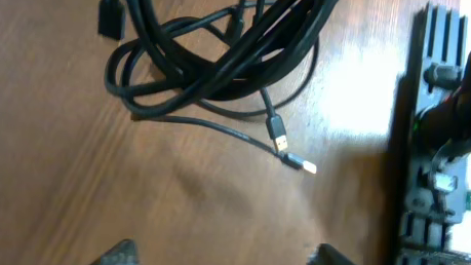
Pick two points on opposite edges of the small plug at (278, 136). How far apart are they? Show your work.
True span: about 4.2 cm
Endpoints: (272, 116), (282, 150)
Span in the image = sqrt((282 - 272)^2 + (150 - 116)^2) = 35 px
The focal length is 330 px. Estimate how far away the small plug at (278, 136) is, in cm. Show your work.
Distance from the camera = focal length * true span / span in the image = 330 * 4.2 / 35 = 39.6 cm
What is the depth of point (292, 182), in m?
0.384
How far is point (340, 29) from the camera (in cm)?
45.8
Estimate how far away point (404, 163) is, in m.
0.396
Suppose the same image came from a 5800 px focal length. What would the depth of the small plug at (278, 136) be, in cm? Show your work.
Distance from the camera = focal length * true span / span in the image = 5800 * 4.2 / 35 = 696.0 cm
